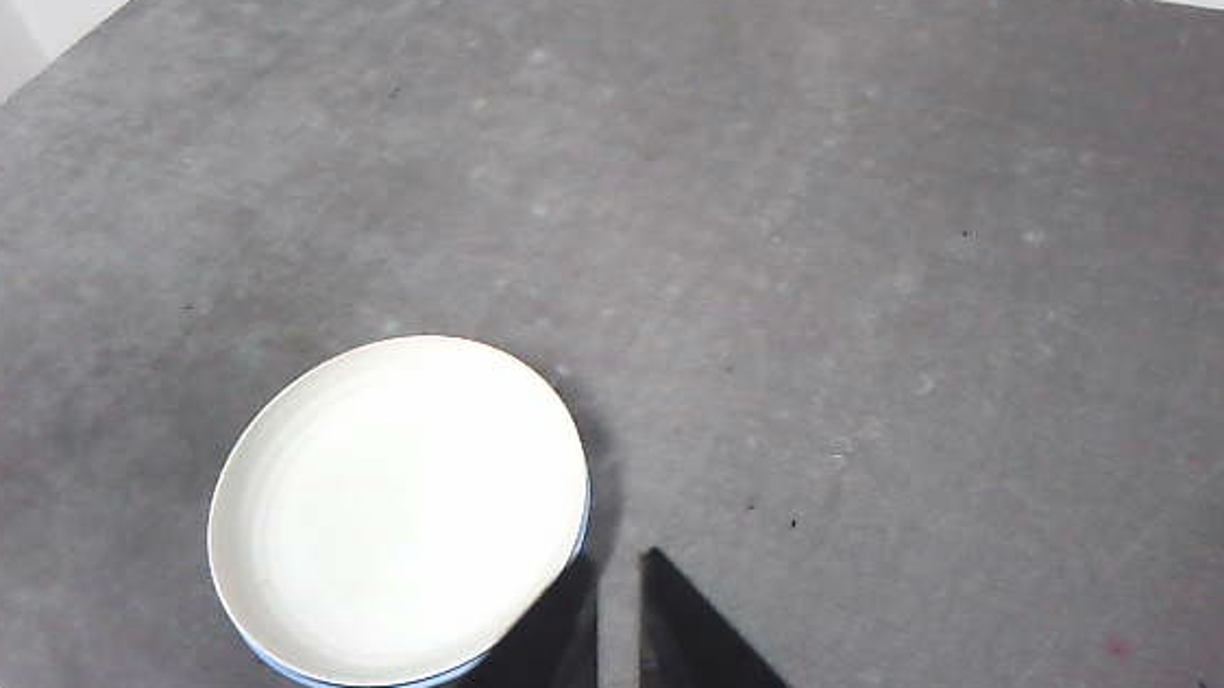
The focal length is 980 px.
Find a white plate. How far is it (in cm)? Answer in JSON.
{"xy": [401, 504], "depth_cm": 55.0}
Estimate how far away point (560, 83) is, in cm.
76.5
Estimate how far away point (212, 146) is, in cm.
76.7
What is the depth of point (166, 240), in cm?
70.8
